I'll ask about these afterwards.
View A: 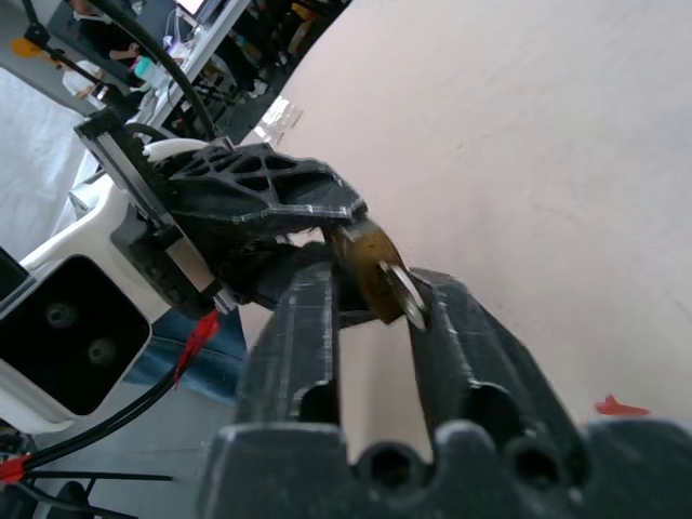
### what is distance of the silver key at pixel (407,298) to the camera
8.7 centimetres

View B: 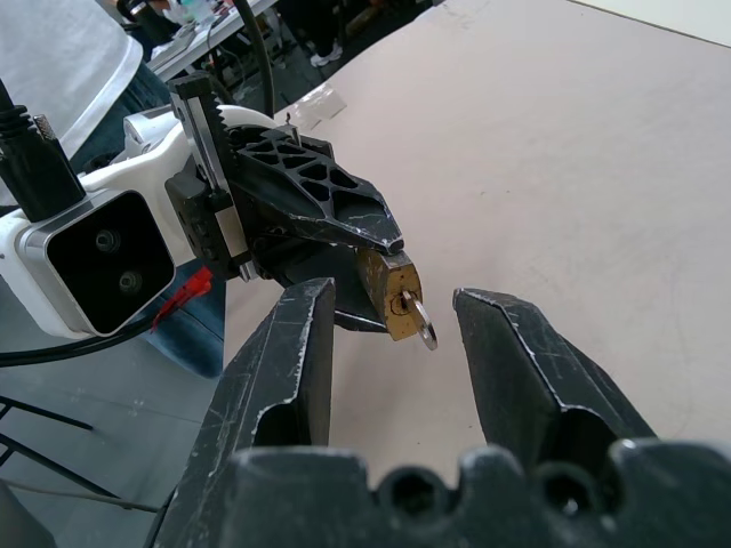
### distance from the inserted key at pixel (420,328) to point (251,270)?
7.6 centimetres

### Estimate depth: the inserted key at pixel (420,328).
11.4 centimetres

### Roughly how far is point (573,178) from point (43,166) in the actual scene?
26.7 centimetres

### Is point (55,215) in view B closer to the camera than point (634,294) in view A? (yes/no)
Yes

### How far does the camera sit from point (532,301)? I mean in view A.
19.3 centimetres

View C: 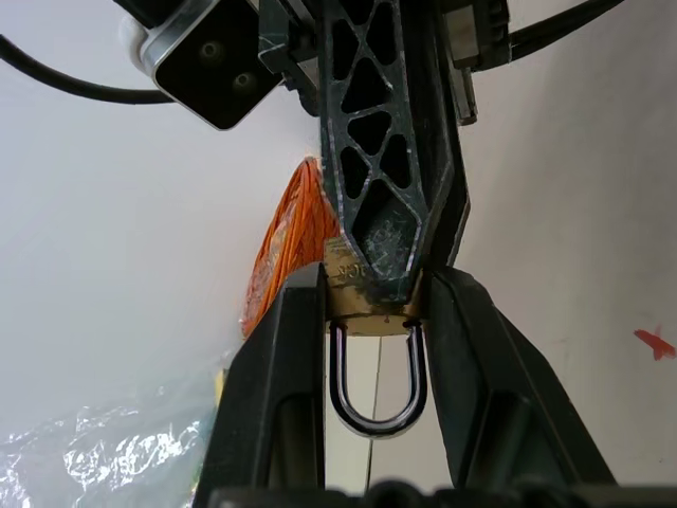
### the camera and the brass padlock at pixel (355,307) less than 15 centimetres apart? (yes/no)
Yes

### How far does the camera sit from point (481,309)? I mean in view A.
7.8 centimetres

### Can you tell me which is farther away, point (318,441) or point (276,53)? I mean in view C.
Point (276,53)

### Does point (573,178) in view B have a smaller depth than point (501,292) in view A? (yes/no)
No

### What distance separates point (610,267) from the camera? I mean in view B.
22.5 centimetres

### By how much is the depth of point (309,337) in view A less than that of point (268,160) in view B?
7.1 centimetres

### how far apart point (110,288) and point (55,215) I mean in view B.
2.7 centimetres

